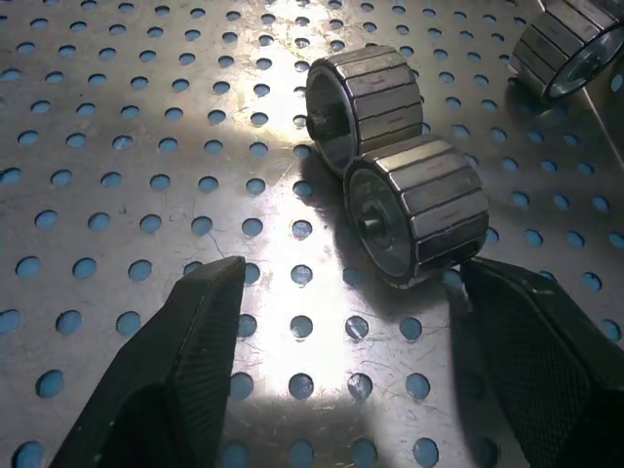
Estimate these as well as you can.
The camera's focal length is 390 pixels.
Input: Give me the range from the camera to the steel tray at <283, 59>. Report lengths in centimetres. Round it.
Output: Approx. 16 centimetres.
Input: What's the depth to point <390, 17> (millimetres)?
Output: Approx. 180 millimetres.
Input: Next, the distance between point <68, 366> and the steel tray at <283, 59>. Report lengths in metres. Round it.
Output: Approx. 0.13 metres.
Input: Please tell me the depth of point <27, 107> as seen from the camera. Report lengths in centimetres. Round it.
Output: Approx. 14 centimetres.
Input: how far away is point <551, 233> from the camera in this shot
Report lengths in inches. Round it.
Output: Approx. 5 inches.
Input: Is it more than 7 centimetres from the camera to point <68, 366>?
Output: Yes.
